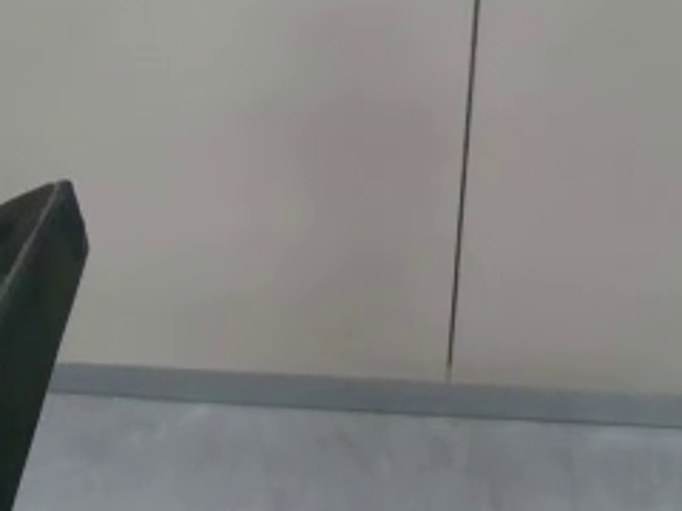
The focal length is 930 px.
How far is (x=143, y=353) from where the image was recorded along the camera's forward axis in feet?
2.620

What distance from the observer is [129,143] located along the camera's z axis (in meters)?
0.637

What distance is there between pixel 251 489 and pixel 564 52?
501mm

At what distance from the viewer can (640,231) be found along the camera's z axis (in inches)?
26.11

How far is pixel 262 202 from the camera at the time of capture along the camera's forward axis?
0.667 meters

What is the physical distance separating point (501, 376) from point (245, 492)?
0.262m

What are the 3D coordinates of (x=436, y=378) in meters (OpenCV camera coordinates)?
(0.082, 0.106, 0.801)

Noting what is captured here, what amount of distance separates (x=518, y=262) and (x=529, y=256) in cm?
1.0

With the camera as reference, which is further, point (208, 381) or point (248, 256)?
point (208, 381)

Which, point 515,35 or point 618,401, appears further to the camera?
point 618,401

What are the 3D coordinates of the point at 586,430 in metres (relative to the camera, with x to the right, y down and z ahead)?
(0.238, 0.169, 0.891)

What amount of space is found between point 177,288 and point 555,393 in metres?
0.373

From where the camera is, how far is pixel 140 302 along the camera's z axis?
29.60 inches

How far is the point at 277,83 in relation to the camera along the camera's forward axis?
0.593m

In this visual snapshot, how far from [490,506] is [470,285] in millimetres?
240

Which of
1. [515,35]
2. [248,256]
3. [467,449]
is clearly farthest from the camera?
[467,449]

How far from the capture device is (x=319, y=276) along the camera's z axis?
717 millimetres

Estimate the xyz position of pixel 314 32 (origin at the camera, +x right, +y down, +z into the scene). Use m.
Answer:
(-0.016, -0.137, 0.566)

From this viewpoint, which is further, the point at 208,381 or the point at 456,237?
the point at 208,381

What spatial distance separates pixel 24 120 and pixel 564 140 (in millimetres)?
363

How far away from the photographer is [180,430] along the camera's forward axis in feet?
2.984

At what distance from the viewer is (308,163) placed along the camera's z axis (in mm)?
639

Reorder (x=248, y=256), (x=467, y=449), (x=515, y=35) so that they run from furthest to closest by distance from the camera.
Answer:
(x=467, y=449) > (x=248, y=256) > (x=515, y=35)
